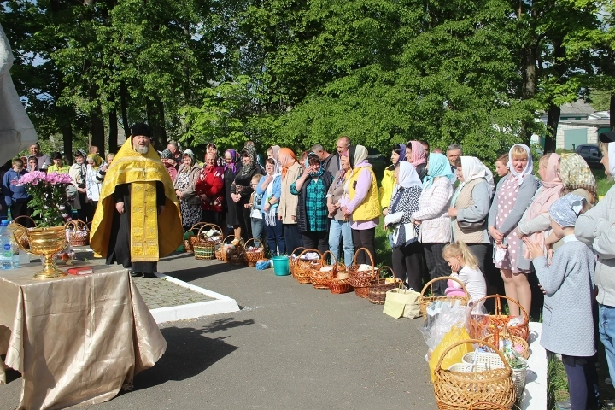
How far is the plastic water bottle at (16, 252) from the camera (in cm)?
566.4
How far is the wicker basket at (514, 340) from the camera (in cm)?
523.0
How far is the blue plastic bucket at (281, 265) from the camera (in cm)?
996.1
